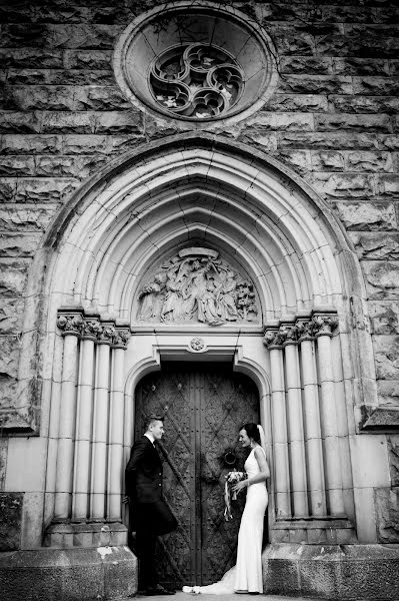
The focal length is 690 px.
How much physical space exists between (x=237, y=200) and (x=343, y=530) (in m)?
3.97

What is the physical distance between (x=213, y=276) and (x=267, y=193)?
1.28 meters

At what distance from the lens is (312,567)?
662 cm

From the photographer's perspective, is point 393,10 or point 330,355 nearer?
point 330,355

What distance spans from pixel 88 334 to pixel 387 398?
130 inches

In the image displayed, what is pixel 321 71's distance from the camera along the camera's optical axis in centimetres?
870

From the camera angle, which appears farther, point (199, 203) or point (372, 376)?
point (199, 203)

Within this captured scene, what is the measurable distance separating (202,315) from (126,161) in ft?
6.70

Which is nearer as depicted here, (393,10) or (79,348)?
(79,348)

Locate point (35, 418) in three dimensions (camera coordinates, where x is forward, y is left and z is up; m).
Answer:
(7.04, 1.68, -1.20)

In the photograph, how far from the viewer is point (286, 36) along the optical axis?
8.87 meters

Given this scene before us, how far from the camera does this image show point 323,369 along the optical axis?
7484mm

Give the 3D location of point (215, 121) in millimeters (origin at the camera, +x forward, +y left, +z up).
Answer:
(8562, -199, 2225)

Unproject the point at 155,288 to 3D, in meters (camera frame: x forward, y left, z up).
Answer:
(8.53, 0.55, 0.14)

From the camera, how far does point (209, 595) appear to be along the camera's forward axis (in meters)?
6.91

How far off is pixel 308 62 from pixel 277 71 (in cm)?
41

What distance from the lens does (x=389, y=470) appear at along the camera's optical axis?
7035mm

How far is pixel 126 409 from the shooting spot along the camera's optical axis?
310 inches

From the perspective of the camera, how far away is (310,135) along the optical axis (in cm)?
841

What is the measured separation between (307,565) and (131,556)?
1.75m

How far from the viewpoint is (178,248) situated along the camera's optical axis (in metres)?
8.85
